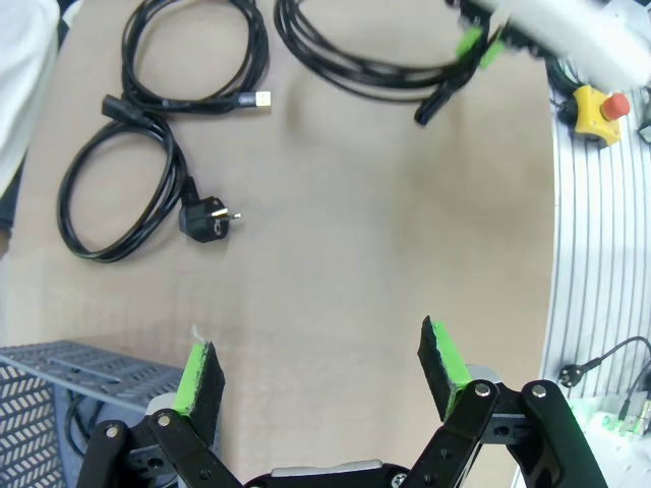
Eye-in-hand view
1. Range to point (x=138, y=380)? Measure in cm.
Roughly 24.8 centimetres.
2. What's the z-distance of point (x=536, y=433) from the camera? Measure in cm.
Roughly 8.1 centimetres.
3. At what distance from the camera does point (x=94, y=33) appear? Measure in cm.
Roughly 33.8 centimetres.
4. Can you tell how far point (x=603, y=405) is from the camera? Measure in cm.
Roughly 44.0 centimetres.
